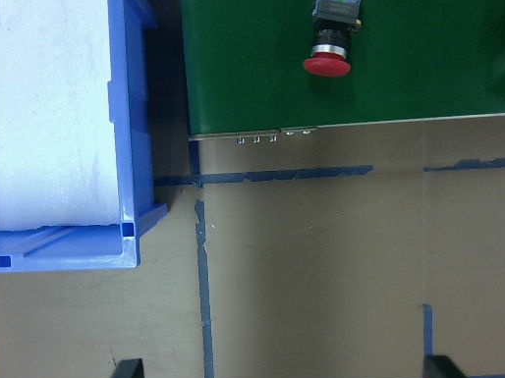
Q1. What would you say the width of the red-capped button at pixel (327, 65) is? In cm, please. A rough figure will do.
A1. 2 cm

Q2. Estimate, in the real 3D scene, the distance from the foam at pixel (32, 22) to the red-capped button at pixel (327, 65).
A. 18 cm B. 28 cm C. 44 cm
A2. B

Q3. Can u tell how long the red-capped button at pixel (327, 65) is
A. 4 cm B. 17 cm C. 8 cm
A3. A

